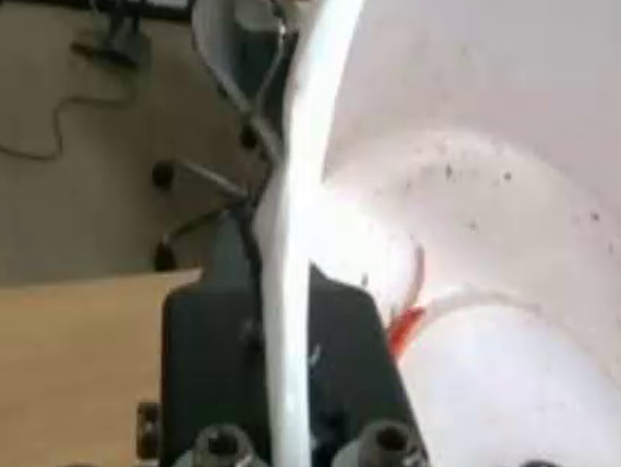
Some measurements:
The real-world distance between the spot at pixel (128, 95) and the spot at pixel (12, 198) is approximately 78.6 cm.
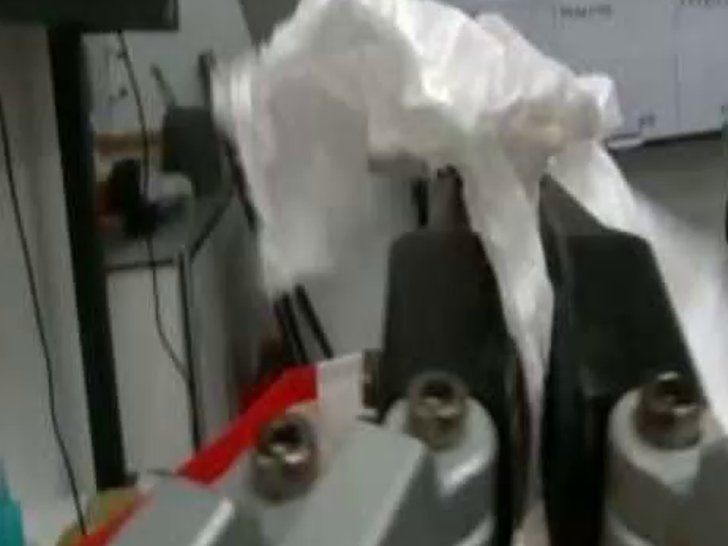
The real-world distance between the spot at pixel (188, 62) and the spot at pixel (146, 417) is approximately 131.7 cm.
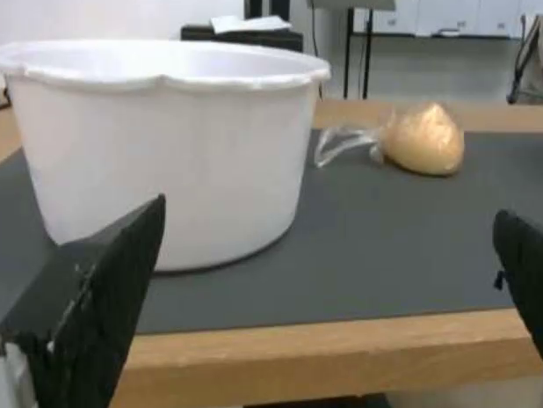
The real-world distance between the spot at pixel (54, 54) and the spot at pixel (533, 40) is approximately 233.2 cm.
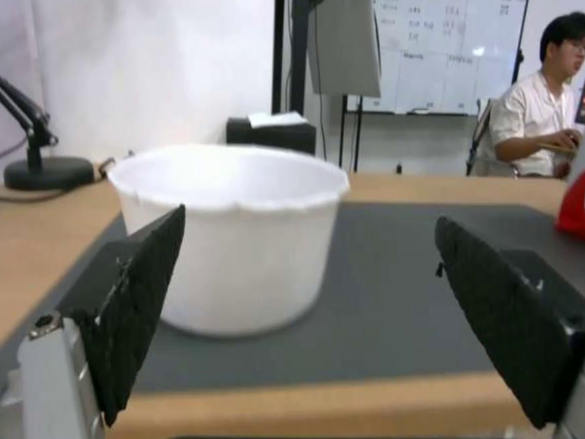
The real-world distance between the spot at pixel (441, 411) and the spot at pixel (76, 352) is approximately 25.2 cm.
